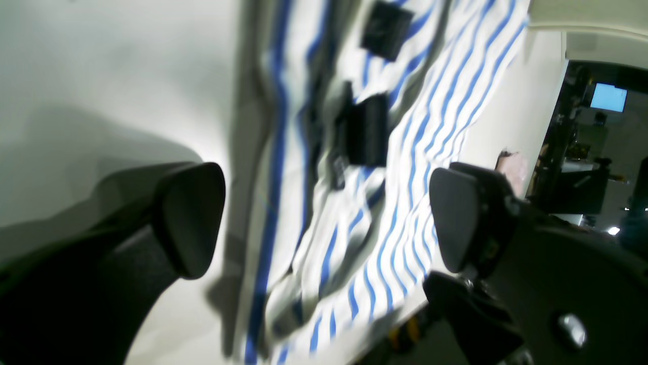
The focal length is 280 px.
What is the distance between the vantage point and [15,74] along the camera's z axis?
0.07 m

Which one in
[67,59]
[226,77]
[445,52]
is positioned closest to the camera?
[67,59]

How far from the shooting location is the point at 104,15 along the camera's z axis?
74 mm

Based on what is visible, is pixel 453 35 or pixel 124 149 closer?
pixel 124 149

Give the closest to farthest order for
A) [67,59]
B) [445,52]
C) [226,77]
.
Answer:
[67,59] < [226,77] < [445,52]

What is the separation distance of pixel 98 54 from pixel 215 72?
32mm

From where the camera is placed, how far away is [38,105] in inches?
2.79

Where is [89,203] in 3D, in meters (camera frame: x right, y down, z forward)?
(-0.075, 0.005, 0.085)

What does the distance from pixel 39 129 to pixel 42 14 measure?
2.9cm

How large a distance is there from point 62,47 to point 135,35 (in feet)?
0.06

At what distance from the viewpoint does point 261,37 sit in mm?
100

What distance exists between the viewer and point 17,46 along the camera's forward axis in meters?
0.07

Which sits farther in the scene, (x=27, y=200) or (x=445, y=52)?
(x=445, y=52)

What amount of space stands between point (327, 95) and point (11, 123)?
3.80 inches

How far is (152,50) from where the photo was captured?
0.08m

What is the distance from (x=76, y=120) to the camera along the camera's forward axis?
0.252 feet

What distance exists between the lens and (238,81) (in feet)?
0.34

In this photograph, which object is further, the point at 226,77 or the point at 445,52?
the point at 445,52

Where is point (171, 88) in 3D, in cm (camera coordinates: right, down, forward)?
(-5.2, -3.2, 9.0)

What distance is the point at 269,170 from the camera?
0.12 m

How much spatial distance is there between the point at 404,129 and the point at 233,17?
0.352ft

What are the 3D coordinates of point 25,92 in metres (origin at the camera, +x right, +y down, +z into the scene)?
(-0.077, -0.024, 0.068)
